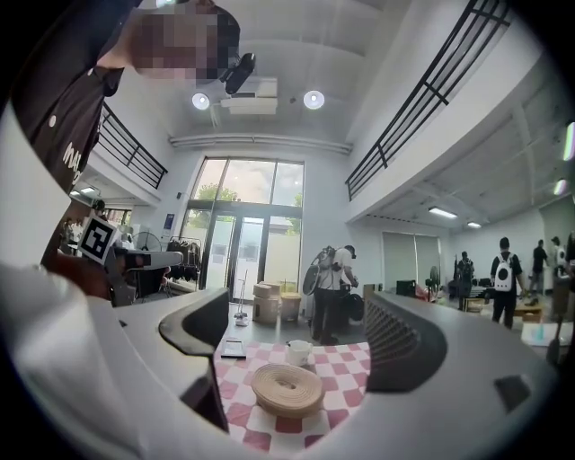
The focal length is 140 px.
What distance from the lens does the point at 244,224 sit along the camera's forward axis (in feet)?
12.054

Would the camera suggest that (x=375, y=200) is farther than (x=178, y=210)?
No

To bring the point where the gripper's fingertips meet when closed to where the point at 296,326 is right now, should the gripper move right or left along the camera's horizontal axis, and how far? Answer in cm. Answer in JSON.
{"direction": "right", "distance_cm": 10.3}

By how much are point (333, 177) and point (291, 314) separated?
12.542ft

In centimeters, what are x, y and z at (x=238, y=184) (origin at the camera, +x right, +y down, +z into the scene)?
(-166.4, -131.7, 397.0)

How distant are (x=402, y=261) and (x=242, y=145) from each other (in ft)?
21.136

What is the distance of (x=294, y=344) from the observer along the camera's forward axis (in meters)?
0.489

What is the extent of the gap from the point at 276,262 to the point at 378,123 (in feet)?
13.735

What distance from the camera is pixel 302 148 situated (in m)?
4.148

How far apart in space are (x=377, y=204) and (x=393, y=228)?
199.1cm

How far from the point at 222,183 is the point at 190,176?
1.124 m

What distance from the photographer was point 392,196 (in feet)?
6.724

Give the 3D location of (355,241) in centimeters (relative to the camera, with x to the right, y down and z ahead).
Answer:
(171.3, 39.2, 344.7)

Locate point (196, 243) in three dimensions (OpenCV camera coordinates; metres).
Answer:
(-2.480, 0.448, 3.081)

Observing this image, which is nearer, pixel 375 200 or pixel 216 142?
pixel 375 200

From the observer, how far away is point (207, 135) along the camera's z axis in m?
3.513

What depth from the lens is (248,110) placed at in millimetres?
3131

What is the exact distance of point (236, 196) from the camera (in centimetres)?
385.7

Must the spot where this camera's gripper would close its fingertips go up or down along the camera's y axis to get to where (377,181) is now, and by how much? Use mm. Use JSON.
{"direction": "up", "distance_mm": 920}

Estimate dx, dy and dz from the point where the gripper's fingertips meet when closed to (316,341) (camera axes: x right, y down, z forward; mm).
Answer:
(383, 1690, 1560)

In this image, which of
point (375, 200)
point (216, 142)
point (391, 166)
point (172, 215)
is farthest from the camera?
point (216, 142)

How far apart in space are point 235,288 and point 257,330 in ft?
5.146

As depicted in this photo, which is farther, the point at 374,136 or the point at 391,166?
the point at 374,136

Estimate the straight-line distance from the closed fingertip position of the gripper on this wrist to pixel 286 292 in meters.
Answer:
3.409

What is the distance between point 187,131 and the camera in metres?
3.798

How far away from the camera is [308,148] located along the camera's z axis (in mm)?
4090

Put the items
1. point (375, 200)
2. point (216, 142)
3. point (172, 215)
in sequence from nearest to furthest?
point (375, 200), point (172, 215), point (216, 142)
